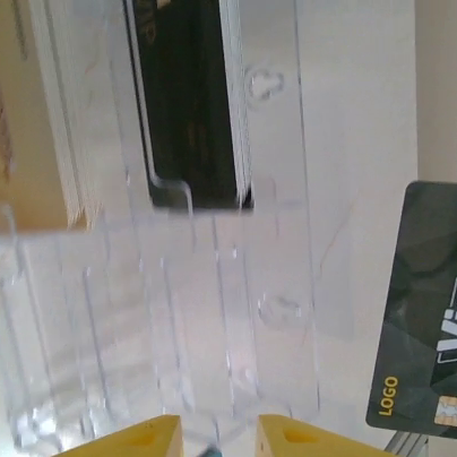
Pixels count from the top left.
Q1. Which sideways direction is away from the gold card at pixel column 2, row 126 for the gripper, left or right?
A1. right

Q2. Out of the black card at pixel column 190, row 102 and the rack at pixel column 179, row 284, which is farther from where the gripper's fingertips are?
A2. rack

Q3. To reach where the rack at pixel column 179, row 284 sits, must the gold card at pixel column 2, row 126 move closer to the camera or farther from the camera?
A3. farther

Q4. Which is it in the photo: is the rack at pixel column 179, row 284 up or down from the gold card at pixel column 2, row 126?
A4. down

